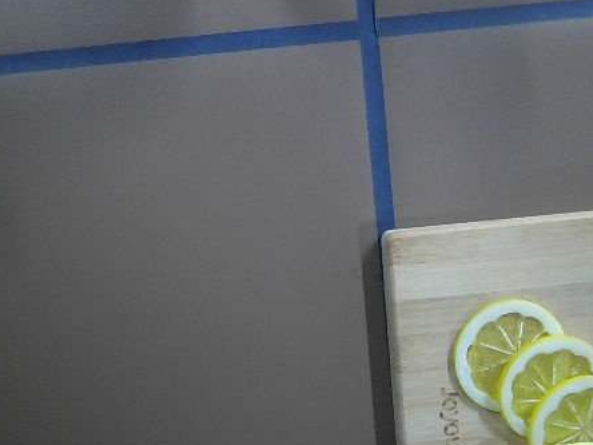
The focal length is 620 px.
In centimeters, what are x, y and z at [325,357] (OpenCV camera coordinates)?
(1.6, 7.4, 34.0)

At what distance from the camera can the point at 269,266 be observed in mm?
338

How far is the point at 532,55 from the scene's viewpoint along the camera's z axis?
1.116 feet

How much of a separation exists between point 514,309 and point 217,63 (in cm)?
20.3

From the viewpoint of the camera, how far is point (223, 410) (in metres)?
0.339

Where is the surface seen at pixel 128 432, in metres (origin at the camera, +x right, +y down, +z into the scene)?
(-0.092, 0.116, 0.336)

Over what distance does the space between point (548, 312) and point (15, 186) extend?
11.42 inches

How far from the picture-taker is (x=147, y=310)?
0.335 m

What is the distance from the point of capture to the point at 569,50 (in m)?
0.341

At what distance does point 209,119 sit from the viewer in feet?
1.096

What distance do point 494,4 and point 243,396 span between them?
25.1 centimetres

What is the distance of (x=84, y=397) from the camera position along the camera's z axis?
13.18 inches

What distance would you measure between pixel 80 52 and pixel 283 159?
0.120 meters

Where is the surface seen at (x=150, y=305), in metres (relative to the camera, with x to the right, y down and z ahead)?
(-0.080, 0.045, 0.335)

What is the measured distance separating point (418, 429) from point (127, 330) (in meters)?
0.166

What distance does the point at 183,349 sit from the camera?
13.25 inches

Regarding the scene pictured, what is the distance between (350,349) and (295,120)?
0.128 meters

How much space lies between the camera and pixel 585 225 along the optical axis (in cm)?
33.0
